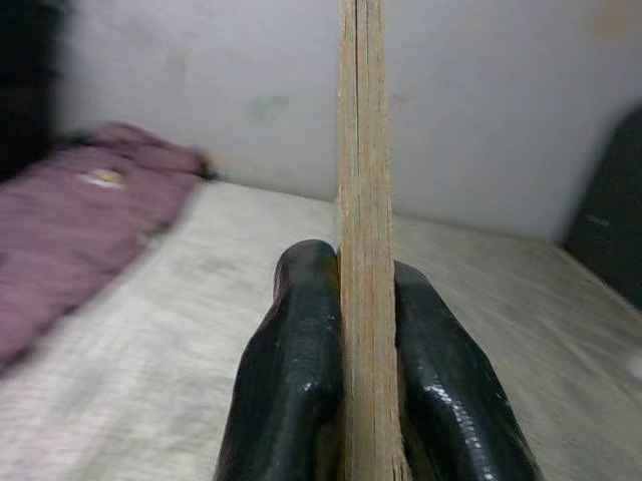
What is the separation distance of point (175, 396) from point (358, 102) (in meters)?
0.585

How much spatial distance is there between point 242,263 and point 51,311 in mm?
378

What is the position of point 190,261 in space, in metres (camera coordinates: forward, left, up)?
(0.895, 0.288, -0.052)

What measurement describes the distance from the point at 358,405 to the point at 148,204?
107.7 centimetres

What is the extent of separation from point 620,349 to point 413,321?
1.076 meters

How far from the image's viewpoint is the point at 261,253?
38.76 inches

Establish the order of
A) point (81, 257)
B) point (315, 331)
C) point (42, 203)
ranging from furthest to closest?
1. point (42, 203)
2. point (81, 257)
3. point (315, 331)

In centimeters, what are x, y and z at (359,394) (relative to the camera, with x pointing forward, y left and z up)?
(6.4, -0.6, -2.5)

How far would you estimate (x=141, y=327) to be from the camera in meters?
0.683

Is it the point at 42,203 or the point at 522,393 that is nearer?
the point at 522,393

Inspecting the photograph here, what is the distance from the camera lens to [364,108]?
8.2cm

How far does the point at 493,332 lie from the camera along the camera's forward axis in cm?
85.8

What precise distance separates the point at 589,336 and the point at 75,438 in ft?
3.274

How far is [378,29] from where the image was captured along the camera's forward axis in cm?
8.6

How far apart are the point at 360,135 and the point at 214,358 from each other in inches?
24.79

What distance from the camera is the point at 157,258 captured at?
88.5 cm

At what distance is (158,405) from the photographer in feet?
1.803

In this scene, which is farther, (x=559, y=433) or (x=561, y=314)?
(x=561, y=314)

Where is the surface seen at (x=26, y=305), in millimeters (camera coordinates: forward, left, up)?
(638, 460, -106)

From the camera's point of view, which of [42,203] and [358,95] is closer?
[358,95]

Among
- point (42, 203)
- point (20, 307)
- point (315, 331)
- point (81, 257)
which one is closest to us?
point (315, 331)

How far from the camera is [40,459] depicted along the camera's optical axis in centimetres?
46.0

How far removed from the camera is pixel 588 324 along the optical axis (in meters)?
0.967
